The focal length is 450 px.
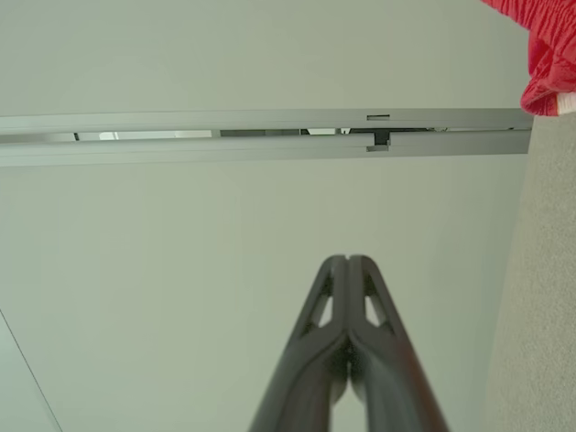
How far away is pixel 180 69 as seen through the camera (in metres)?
0.385

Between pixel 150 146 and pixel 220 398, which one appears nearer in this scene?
pixel 150 146

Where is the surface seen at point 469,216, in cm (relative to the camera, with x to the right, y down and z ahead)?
(18.5, 0.0, 44.8)

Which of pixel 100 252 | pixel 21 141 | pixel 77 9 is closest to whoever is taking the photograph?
pixel 77 9

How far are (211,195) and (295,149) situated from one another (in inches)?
3.57

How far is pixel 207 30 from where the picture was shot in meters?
0.383

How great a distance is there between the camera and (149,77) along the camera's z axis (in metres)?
0.390

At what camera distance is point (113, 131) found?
410 millimetres

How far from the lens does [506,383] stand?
33.3 cm

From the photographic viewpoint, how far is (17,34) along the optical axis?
0.386 meters

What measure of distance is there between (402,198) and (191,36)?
0.786 feet

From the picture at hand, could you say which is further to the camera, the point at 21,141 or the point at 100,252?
the point at 100,252

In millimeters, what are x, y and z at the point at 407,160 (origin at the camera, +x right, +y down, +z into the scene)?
(112, -53, 419)

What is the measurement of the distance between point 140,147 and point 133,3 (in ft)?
0.384

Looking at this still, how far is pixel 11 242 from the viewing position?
51.1 cm

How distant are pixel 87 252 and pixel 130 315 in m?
0.087

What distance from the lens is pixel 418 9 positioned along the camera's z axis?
1.359 feet

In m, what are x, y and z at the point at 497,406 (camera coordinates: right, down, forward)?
(0.176, 0.161, 0.361)

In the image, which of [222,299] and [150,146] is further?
[222,299]

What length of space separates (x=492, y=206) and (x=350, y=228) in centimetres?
14.9

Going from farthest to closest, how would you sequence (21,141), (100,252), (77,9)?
(100,252) > (21,141) > (77,9)

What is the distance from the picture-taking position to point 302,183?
42.0 centimetres

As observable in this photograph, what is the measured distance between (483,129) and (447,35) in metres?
0.096
